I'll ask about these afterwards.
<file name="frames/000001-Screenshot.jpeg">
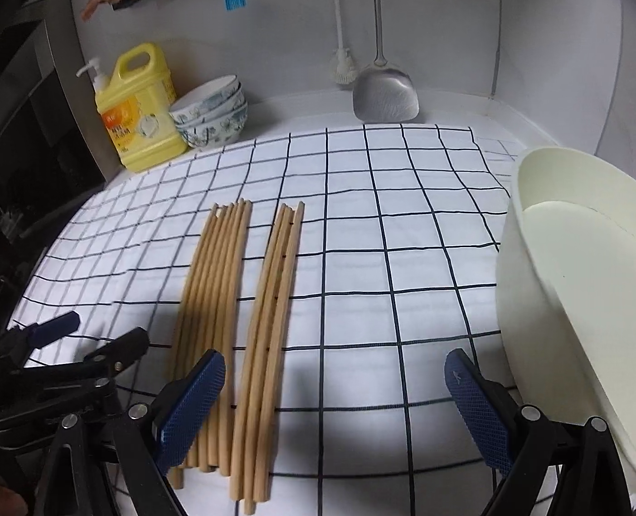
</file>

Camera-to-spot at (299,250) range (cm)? 22.0
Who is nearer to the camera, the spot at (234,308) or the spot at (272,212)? spot at (234,308)
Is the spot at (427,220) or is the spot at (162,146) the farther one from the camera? spot at (162,146)
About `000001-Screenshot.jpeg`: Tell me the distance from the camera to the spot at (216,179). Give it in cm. 31.8
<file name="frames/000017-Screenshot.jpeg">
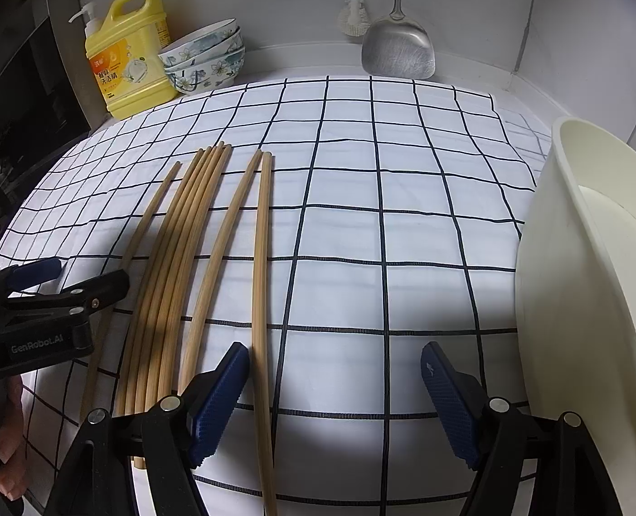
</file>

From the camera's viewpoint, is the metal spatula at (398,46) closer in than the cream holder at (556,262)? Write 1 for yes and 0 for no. 0
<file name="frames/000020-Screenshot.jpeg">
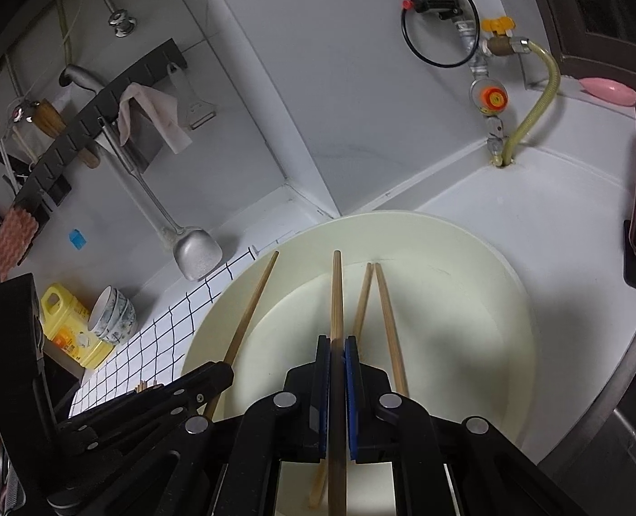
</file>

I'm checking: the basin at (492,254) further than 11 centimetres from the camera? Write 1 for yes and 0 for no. 1
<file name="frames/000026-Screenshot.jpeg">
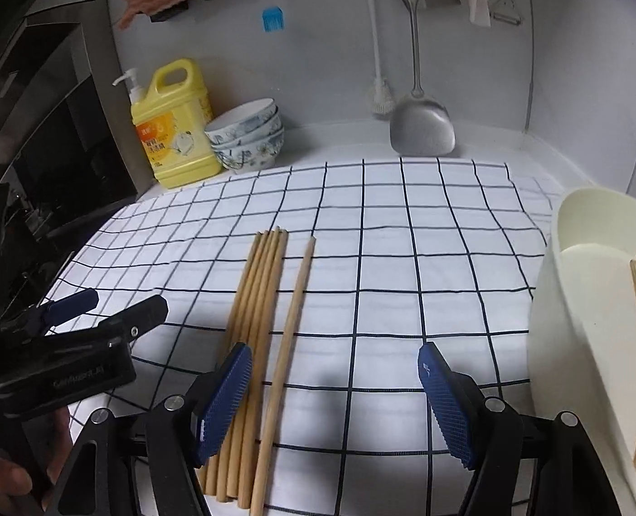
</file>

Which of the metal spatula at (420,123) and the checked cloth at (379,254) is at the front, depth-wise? checked cloth
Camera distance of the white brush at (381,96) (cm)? 37.7
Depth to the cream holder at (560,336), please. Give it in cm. 8.3
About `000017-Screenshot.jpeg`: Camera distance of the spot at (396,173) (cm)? 18.4
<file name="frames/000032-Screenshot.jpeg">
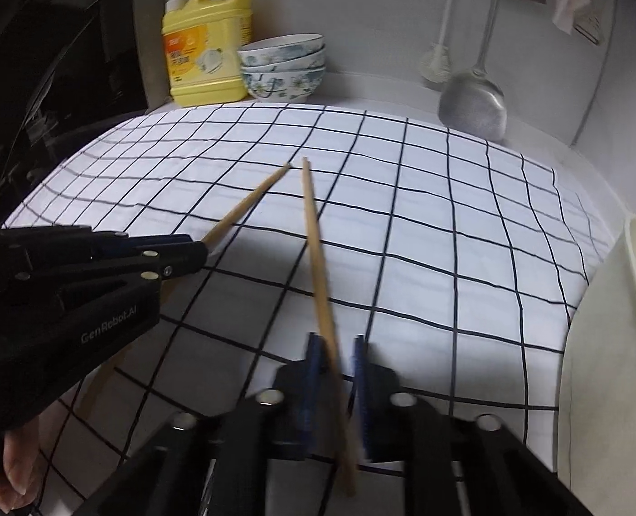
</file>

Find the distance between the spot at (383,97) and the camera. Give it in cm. 37.2
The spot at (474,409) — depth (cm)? 10.2
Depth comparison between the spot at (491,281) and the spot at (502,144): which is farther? spot at (502,144)
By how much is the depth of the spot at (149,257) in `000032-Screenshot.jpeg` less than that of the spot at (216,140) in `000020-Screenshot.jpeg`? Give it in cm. 37.9
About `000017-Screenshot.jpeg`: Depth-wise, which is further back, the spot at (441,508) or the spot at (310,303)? spot at (310,303)
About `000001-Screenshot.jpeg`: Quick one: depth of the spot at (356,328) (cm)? 16.7
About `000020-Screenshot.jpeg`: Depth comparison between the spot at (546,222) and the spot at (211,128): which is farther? spot at (211,128)
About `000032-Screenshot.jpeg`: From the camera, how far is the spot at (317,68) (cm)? 30.2
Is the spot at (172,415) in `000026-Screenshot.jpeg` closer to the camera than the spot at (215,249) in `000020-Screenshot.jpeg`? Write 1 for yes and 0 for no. 1
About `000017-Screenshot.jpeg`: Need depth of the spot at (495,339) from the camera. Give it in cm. 11.2
